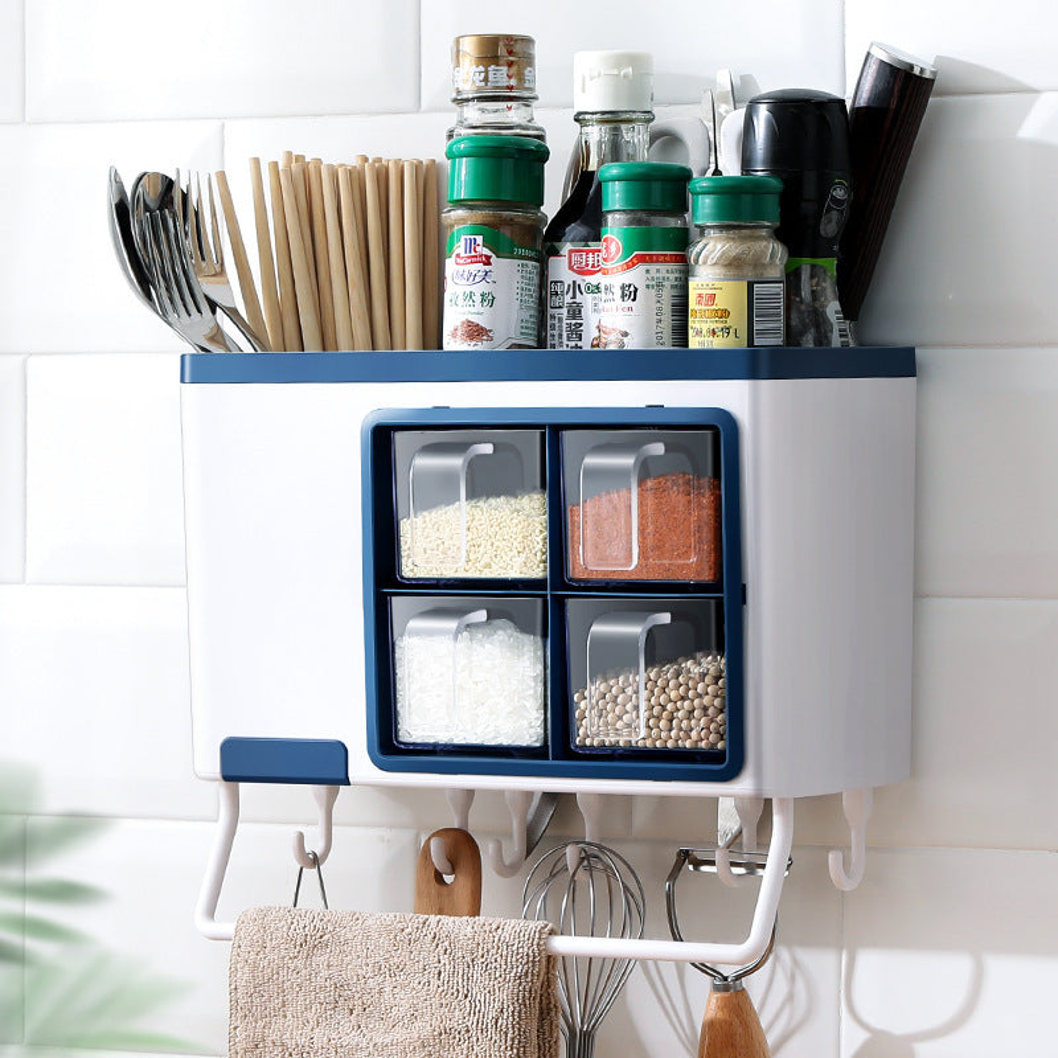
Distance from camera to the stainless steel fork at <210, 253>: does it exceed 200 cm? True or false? False.
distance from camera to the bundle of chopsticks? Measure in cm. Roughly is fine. 96 cm or so.
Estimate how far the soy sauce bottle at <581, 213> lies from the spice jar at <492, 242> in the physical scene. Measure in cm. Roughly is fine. Best guess: 5 cm.
